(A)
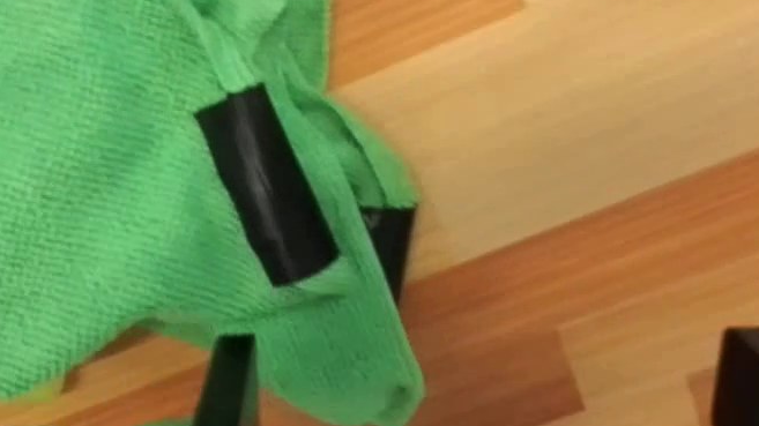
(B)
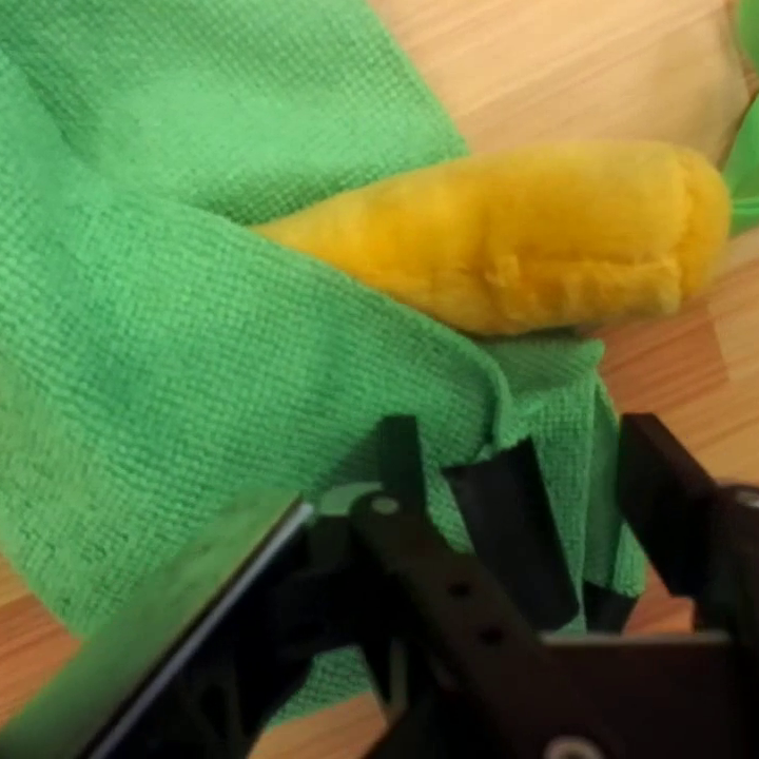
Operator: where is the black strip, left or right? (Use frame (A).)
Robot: left
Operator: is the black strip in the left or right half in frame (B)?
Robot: right
